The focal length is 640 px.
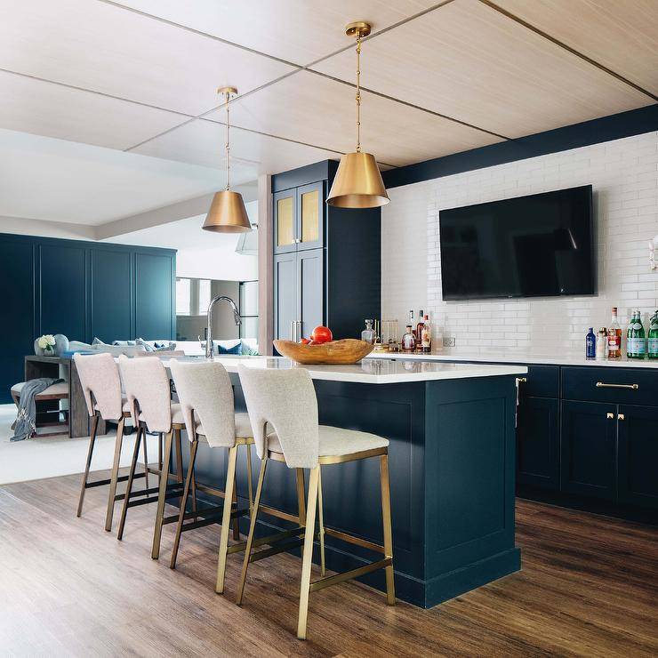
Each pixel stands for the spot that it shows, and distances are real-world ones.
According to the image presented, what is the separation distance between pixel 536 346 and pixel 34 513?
363 cm

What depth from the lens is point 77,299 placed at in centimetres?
1120

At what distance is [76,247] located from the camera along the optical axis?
11141 mm

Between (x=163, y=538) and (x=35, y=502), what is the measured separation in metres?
1.27

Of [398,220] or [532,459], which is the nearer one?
[532,459]

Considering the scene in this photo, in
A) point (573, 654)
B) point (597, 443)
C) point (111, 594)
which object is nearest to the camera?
point (573, 654)

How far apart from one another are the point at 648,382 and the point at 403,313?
2.47 meters

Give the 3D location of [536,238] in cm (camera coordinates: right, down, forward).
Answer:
(153, -67, 473)

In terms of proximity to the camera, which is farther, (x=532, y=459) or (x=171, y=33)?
(x=532, y=459)

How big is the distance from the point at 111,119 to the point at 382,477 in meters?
3.29

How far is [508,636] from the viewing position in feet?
7.66

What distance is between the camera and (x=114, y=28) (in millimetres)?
3119

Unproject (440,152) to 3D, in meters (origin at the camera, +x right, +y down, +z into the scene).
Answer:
(0.93, -1.47, 5.33)

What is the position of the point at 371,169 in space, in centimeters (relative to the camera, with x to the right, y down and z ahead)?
(21, -79, 318)

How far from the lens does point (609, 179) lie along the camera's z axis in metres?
4.40

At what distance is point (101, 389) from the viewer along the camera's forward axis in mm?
3822

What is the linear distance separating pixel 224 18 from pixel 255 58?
1.53 ft

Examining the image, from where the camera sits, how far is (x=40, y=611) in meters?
2.56

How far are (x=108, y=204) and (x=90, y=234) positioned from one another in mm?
2319

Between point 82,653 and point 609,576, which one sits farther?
point 609,576

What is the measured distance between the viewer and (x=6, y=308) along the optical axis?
409 inches

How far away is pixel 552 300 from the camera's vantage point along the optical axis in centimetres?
473

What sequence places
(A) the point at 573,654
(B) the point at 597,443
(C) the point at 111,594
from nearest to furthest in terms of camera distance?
(A) the point at 573,654, (C) the point at 111,594, (B) the point at 597,443
